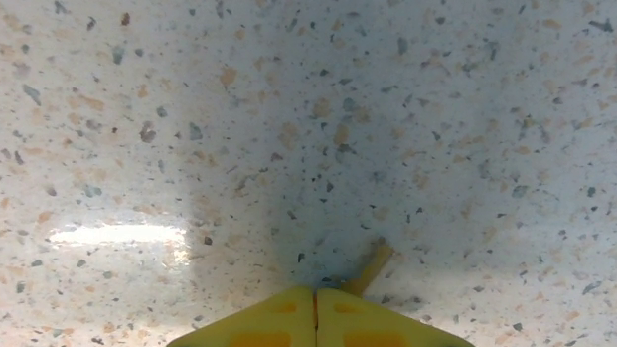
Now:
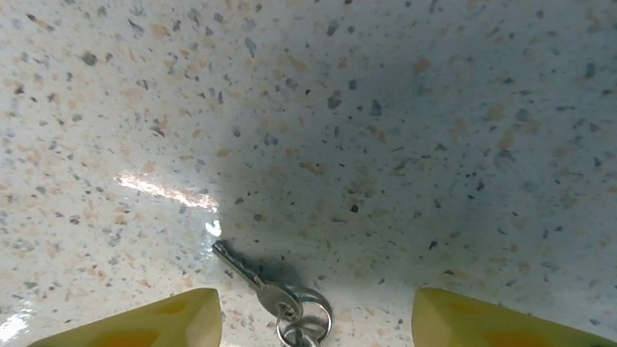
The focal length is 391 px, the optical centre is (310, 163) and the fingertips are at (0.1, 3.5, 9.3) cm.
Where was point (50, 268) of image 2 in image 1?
out of view
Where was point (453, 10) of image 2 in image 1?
[243, 9]
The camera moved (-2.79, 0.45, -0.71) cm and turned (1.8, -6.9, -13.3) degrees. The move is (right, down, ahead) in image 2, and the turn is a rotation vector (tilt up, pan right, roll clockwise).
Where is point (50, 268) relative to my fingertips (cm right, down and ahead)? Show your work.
In image 1: out of view, so can't triangulate
Estimated depth ≈ 11.7 cm
Right of the camera = (x - centre x) × depth / focal length = (50 - 310) × 11.7 / 391 = -7.8 cm
Down from the camera = (y - centre y) × depth / focal length = (268 - 163) × 11.7 / 391 = 3.1 cm
Offset = (right, down, depth) - fingertips = (-7.8, 3.1, 11.7) - (0.1, 3.5, 9.3) = (-7.9, -0.4, 2.4) cm
Between the fingers? no
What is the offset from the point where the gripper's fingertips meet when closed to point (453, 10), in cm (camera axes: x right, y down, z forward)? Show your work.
In image 1: (243, 9)
Lens distortion: small
With the camera's turn undone = (243, 9) rotated by (-1.8, 6.9, 13.3) degrees = (326, 18)
Disparity in x = 326 - 453 = -127 px
Pixels from centre = 326 - 310 = 16 px
Depth = (focal length × move right - pixels from centre × move ahead) / disparity = (391 × (-2.79) - 16 × (-0.71)) / (-127) = (-1090.89 - (-11.36)) / (-127) = -1079.53 / (-127) = 8.5 cm
Right of the camera = (x - centre x) × depth / focal length = (453 - 310) × 8.5 / 391 = 3.1 cm
Down from the camera = (y - centre y) × depth / focal length = (10 - 163) × 8.5 / 391 = -3.3 cm
Offset = (right, down, depth) - fingertips = (3.1, -3.3, 8.5) - (0.1, 3.5, 9.3) = (3.0, -6.8, -0.8) cm
Between the fingers? no
